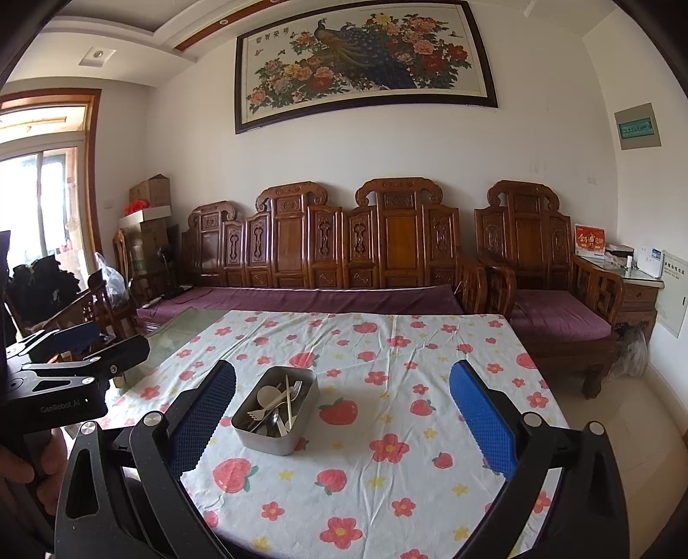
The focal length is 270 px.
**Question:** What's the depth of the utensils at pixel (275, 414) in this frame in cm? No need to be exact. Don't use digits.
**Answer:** Forty-seven centimetres

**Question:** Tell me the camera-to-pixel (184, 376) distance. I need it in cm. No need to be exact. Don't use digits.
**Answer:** Sixty-three centimetres

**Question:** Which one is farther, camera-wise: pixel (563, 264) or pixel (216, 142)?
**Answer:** Pixel (216, 142)

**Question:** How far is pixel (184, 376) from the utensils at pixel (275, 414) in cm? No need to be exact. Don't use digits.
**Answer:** Thirty-five centimetres

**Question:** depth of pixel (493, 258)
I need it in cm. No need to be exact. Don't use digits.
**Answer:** One hundred twenty-nine centimetres

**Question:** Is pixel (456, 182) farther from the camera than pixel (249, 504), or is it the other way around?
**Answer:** Pixel (456, 182)

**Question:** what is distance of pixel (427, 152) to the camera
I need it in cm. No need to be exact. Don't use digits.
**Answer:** One hundred thirty-eight centimetres

